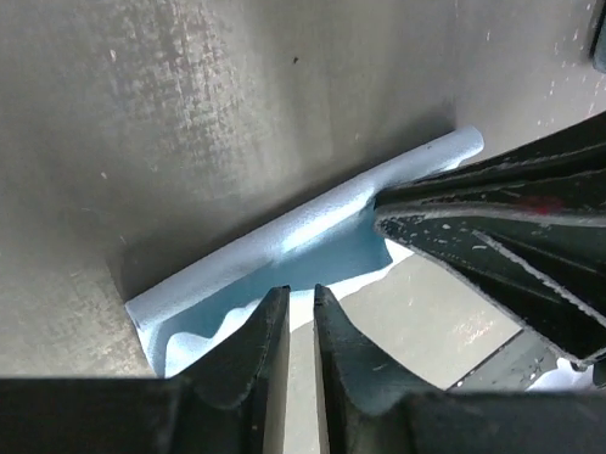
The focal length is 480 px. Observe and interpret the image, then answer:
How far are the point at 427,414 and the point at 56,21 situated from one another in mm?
98

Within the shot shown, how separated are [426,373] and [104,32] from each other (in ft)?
0.882

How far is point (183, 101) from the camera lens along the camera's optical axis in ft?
0.380

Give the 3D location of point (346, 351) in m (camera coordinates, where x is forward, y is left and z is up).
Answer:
(0.092, -0.008, -0.024)

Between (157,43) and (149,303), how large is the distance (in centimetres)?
7.0

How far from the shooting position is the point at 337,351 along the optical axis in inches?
3.63

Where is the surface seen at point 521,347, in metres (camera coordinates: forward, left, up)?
(0.387, -0.179, -0.099)

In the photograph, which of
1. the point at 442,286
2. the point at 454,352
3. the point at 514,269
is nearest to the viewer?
the point at 514,269

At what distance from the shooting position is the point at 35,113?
0.098 m

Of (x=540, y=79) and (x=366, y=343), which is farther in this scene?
(x=540, y=79)

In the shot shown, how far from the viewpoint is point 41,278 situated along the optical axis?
0.380 ft

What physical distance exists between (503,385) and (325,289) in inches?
13.02

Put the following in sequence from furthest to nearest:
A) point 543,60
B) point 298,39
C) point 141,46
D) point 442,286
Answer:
point 442,286 > point 543,60 > point 298,39 > point 141,46

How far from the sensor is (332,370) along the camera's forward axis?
0.277ft

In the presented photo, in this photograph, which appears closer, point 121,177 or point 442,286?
point 121,177

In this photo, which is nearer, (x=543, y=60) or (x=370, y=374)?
(x=370, y=374)

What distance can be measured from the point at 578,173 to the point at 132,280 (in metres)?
0.122

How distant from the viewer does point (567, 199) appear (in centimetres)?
11.8

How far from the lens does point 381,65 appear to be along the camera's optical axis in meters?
0.149

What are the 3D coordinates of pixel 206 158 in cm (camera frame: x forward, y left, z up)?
(12.8, 2.6, 1.8)

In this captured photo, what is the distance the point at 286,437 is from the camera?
0.232 m

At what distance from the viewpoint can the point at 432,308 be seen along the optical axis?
258mm

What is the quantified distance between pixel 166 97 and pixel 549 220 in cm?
9.9
